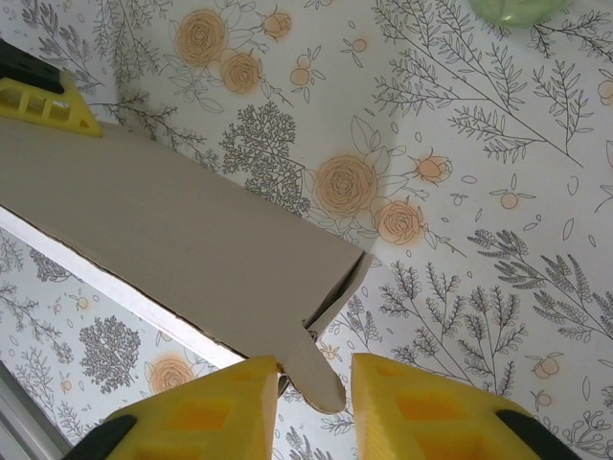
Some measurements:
[request] If a wipe transition reveals the image starting from the left edge, is the gripper revealed after or before the green tumbler seen at x=508, y=14?
[reply] before
[request] To drop the box seen at x=214, y=264 out of the shot soonest, which way should the camera pan, right or left?
[reply] right
[request] Suppose you stand behind the camera facing the same way. Which shoulder, right or left, is the green tumbler seen at x=508, y=14 closer to?
[reply] right
